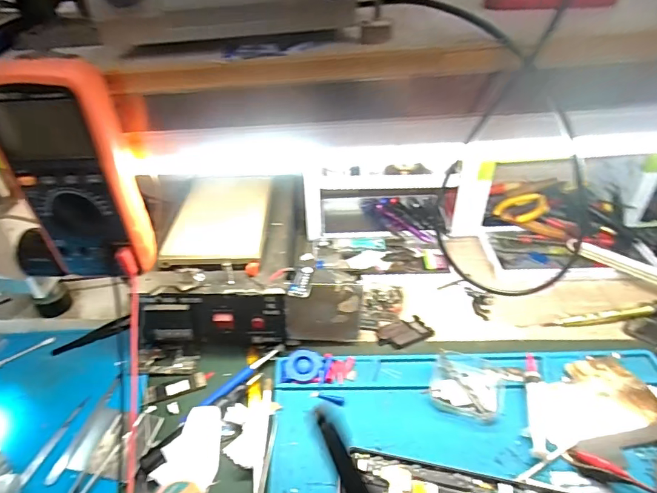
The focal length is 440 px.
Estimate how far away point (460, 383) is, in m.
0.422
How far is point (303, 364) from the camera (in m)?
0.462
